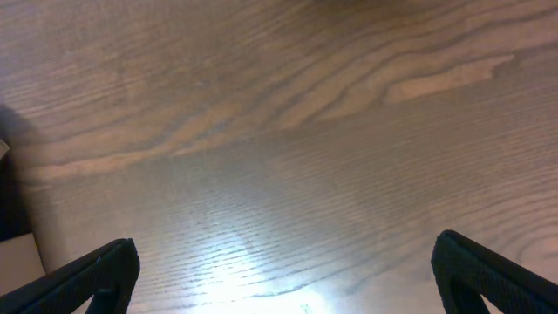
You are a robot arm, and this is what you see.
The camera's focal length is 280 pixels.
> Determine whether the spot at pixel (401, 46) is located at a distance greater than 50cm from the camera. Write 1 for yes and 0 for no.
0
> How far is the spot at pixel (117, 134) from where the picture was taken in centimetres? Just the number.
29.9
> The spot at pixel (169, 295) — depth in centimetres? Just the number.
30.6
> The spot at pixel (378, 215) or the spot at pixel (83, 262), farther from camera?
spot at pixel (378, 215)
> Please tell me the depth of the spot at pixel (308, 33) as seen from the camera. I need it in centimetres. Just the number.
27.6
